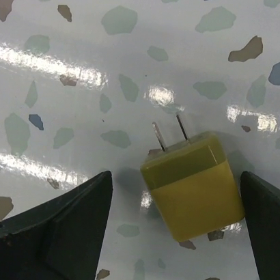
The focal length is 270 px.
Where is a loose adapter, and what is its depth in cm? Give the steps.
Pixel: (192, 192)
Opposite edges: (150, 193), (227, 161)
Size in pixels = sqrt((227 - 150)^2 + (193 - 161)^2) = 83 px
Real size ≈ 4.1 cm
Distance from the camera = focal length * real size / size in pixels = 270 * 4.1 / 83 = 13.3 cm
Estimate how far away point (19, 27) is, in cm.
14.8
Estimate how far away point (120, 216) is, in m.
0.163
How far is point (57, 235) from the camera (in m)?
0.083
